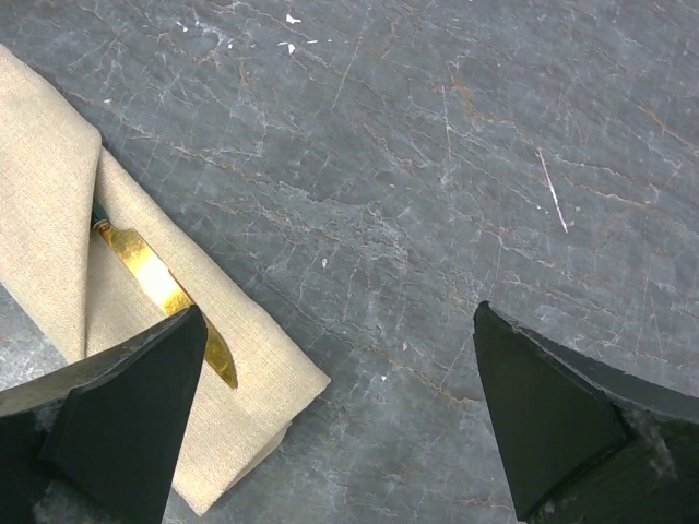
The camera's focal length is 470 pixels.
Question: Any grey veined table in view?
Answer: yes

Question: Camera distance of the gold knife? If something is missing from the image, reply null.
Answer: 25.4 centimeters

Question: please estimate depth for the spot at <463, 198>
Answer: 33.8 centimeters

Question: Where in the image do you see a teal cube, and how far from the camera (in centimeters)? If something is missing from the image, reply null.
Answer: null

